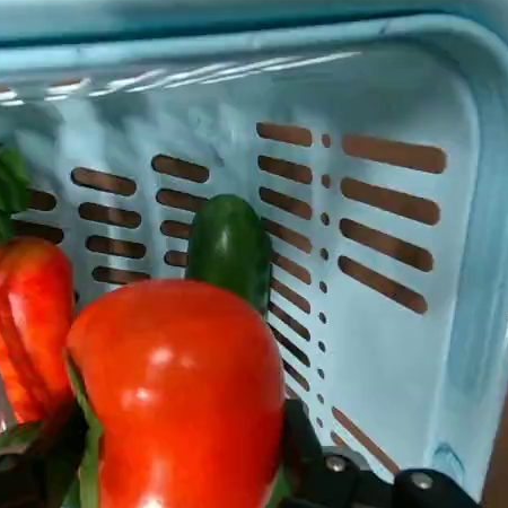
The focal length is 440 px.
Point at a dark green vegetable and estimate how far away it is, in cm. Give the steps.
Pixel: (229, 246)
Edges: (187, 251), (270, 258)
Span in pixels = √((270 − 187)² + (258 − 251)²) = 83 px
Actual span ≈ 4.4 cm
Depth = focal length × actual span ÷ span in pixels = 440 × 4.4 ÷ 83 = 23.3 cm
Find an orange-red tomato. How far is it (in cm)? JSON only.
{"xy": [180, 403], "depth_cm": 11.3}
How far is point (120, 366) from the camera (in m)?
0.116
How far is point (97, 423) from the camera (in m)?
0.121
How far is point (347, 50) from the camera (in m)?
0.092
